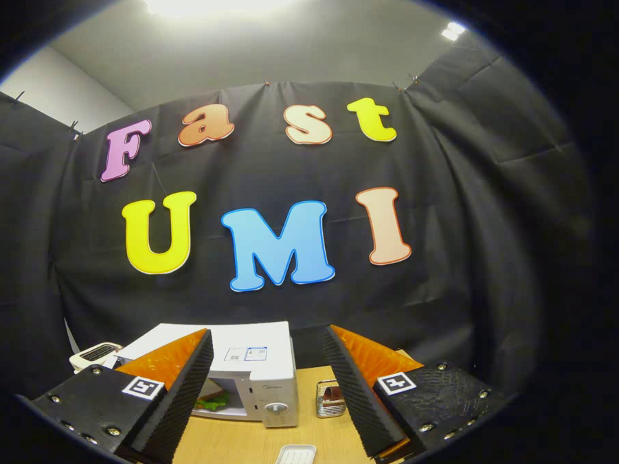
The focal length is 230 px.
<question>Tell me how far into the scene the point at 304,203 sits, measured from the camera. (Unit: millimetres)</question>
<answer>747 millimetres</answer>
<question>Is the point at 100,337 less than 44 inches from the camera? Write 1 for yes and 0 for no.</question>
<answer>1</answer>
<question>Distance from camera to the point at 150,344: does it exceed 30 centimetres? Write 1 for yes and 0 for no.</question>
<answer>1</answer>
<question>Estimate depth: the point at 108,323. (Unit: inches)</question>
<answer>19.7 inches</answer>
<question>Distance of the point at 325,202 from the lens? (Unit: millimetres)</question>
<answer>761 millimetres</answer>
